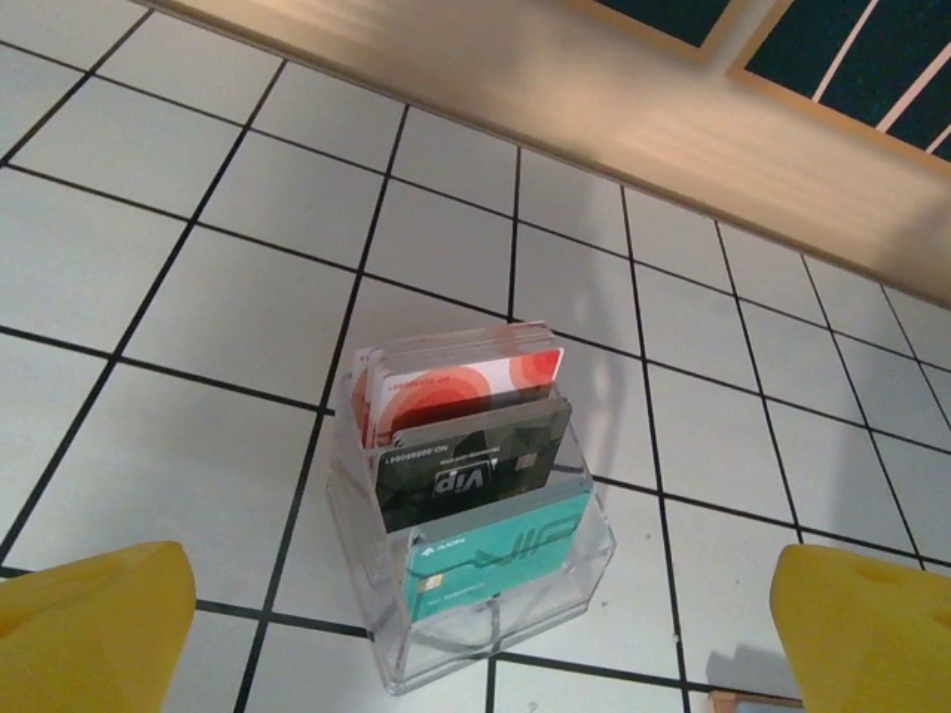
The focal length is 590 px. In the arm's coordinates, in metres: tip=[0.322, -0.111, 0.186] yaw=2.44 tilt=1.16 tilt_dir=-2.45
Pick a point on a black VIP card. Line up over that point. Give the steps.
Black VIP card: pixel (443, 476)
Spot straight below the gripper: below the picture
Error right in the picture ~ 0.033 m
Error up in the picture ~ 0.083 m
Picture right, in the arm's axes = (cos(yaw), sin(yaw)) = (cos(2.44), sin(2.44)) = (-0.764, 0.645)
Picture up, in the arm's axes = (-sin(yaw), cos(yaw)) = (-0.645, -0.764)
Move = error right * picture right + error up * picture up = 0.033 * (-0.764, 0.645) + 0.083 * (-0.645, -0.764) = (-0.079, -0.042) m
Goal = tip + move = (0.322, -0.111) + (-0.079, -0.042) = (0.243, -0.153) m
Distance to move = sqrt((-0.079)**2 + (-0.042)**2) = 0.089 m
Already lined up (within 0.02 m)? 0.089 >= 0.02, so no
